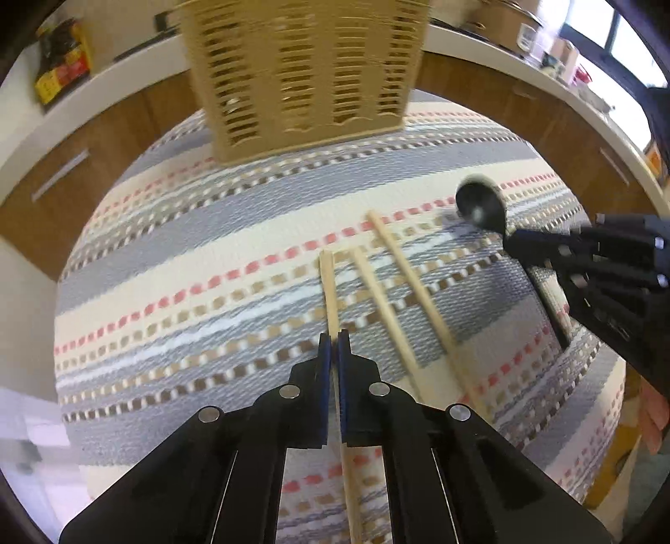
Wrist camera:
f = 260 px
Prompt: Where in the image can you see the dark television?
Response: not visible

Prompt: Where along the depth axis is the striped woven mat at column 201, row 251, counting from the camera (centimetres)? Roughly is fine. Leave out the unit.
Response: 15

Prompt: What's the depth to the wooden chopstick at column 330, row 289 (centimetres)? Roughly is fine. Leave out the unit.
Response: 15

